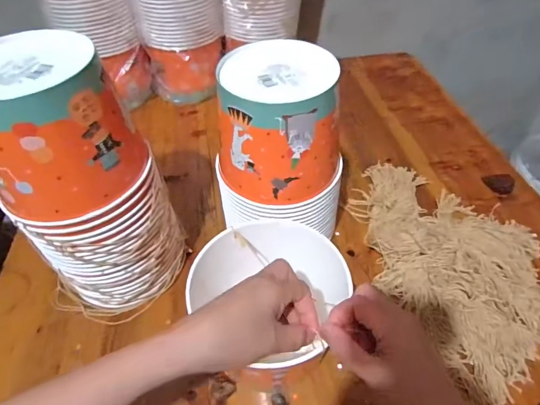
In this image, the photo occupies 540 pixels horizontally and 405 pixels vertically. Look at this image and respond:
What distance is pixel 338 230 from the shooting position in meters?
0.60

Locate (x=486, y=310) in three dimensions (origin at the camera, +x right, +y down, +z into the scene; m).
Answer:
(0.270, 0.134, 0.467)

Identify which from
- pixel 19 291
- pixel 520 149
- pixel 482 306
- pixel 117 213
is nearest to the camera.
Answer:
pixel 117 213

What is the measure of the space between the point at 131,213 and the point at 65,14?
47.7 cm

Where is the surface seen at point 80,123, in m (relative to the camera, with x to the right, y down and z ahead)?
(-0.173, -0.072, 0.338)

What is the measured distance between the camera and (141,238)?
0.45 meters

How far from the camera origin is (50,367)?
0.45 m

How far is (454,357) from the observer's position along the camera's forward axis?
1.456 feet

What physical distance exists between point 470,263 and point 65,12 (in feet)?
2.56

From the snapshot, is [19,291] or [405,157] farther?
[405,157]

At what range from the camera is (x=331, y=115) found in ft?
1.30

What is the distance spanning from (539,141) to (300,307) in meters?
1.20

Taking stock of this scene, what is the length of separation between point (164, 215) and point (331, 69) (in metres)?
0.27

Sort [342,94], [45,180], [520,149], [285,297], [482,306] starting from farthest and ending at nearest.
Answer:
1. [520,149]
2. [342,94]
3. [482,306]
4. [45,180]
5. [285,297]

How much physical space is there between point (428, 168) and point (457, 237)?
18.6 cm

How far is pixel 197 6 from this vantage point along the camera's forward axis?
0.69m

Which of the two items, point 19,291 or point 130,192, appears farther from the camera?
point 19,291

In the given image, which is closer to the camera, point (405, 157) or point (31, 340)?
point (31, 340)

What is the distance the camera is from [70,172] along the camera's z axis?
0.36 m

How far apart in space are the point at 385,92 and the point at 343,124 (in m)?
0.15

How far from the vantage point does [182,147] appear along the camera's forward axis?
30.02 inches

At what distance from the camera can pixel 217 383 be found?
444 mm

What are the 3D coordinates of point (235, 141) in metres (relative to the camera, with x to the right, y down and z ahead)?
(-0.038, -0.066, 0.403)
